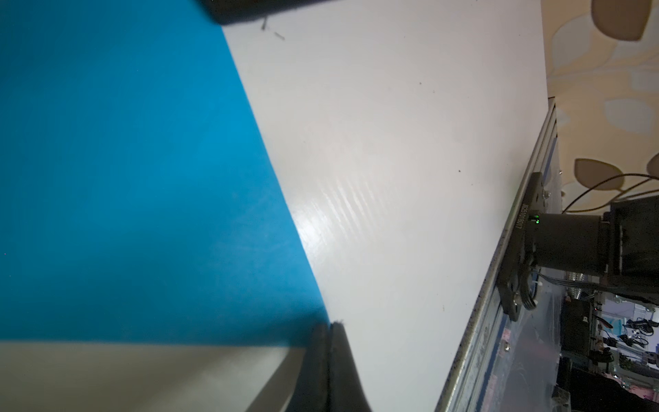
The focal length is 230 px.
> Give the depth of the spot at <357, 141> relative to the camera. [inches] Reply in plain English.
It's 4.3in away.
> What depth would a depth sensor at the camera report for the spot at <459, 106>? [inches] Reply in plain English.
Looks like 6.9in.
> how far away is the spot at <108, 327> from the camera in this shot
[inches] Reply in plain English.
The spot at <108, 327> sits about 2.3in away.
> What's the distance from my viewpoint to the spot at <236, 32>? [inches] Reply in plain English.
Maybe 2.8in.
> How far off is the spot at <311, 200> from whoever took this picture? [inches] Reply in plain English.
I'd estimate 3.7in.
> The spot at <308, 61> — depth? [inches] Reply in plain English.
Maybe 3.5in.
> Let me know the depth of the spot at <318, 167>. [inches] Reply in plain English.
It's roughly 3.7in from the lens.
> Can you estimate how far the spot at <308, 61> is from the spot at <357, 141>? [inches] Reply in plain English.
About 1.5in, straight-line.
